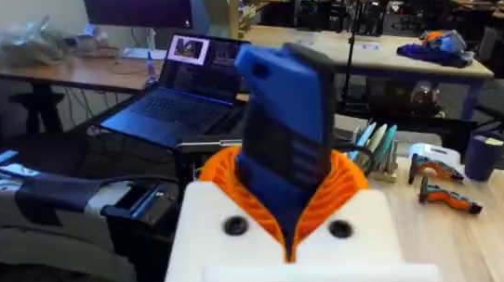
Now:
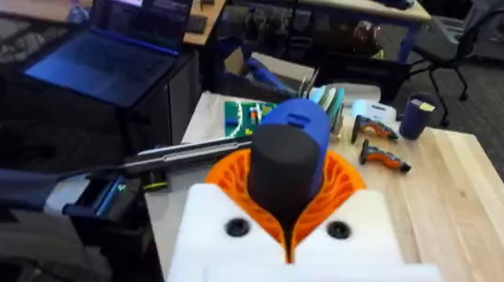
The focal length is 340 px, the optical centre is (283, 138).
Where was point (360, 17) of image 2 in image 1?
[415, 78]
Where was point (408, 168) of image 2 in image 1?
[479, 209]
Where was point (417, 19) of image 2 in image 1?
[478, 75]
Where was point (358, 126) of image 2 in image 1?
[415, 166]
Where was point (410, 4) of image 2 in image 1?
[468, 62]
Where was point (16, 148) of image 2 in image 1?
hidden
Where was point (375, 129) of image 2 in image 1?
[435, 169]
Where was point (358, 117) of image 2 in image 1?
[414, 156]
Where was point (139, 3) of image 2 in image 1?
[201, 62]
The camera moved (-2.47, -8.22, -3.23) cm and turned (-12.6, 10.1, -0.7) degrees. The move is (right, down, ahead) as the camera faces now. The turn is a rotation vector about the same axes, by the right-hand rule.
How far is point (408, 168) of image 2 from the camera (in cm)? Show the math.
Match in image 1: (479, 209)
Lens distortion: small
Corrected for the turn = (479, 209) rotated by (12.6, -10.1, 0.7) degrees = (402, 132)
Disparity in y = 132 − 168 = -36 px
Pixels from centre = 132 − 138 = -6 px
Depth = (focal length × move down − pixels from centre × move ahead) ÷ disparity = (340 × (-8.22) − (-6) × (-3.23)) ÷ (-36) = (-2794.8 − 19.38) ÷ (-36) = -2814.18 ÷ (-36) = 78.2 cm
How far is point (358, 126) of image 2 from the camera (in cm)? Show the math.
Match in image 1: (415, 166)
Lens distortion: small
Corrected for the turn = (415, 166) rotated by (12.6, -10.1, 0.7) degrees = (350, 92)
Disparity in y = 92 − 126 = -34 px
Pixels from centre = 92 − 138 = -46 px
Depth = (focal length × move down − pixels from centre × move ahead) ÷ disparity = (340 × (-8.22) − (-46) × (-3.23)) ÷ (-34) = (-2794.8 − 148.58) ÷ (-34) = -2943.38 ÷ (-34) = 86.6 cm
